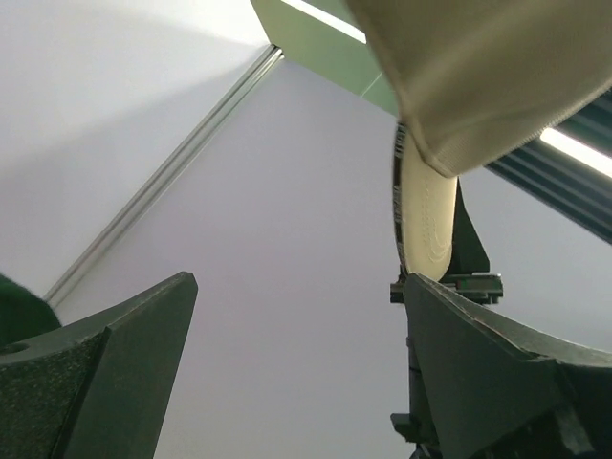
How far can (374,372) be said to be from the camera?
0.609m

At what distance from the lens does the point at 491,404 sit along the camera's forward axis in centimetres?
8.3

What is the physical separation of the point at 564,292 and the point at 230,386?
570 mm

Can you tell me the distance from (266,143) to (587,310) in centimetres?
63.3

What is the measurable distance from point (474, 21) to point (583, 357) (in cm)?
8.9

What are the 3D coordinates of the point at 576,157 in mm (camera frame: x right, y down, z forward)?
(1455, -423, 1998)

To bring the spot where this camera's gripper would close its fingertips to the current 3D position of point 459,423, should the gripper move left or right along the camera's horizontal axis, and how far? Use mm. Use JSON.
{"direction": "right", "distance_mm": 45}

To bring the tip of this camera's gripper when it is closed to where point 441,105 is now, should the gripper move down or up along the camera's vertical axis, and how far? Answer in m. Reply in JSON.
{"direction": "up", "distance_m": 0.062}

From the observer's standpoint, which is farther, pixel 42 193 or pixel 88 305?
pixel 88 305

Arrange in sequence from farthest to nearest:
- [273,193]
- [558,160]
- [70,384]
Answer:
1. [558,160]
2. [273,193]
3. [70,384]

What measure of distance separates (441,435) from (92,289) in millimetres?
850

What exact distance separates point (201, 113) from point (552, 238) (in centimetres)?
71.4

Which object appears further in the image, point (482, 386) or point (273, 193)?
point (273, 193)

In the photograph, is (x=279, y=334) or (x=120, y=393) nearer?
(x=120, y=393)

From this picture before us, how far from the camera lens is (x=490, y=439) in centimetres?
8.4

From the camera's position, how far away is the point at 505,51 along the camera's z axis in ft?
0.349

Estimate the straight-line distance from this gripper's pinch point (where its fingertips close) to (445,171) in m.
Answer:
0.081

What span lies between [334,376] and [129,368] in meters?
0.574

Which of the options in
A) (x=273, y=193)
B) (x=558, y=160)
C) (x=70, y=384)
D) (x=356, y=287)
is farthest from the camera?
(x=558, y=160)

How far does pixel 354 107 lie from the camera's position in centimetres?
75.7

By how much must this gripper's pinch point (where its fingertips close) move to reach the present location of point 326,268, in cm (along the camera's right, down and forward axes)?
(3.7, 4.1, 52.5)

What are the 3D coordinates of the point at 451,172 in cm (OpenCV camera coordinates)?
(6.4, -2.8, 16.5)

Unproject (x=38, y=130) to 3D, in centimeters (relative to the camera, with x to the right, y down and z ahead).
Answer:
(-43.2, -16.8, 58.9)

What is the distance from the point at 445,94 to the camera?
0.120 metres

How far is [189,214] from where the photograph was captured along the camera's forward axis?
78.5 centimetres

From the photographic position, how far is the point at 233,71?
2.649 feet

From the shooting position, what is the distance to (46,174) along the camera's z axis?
2.101 ft
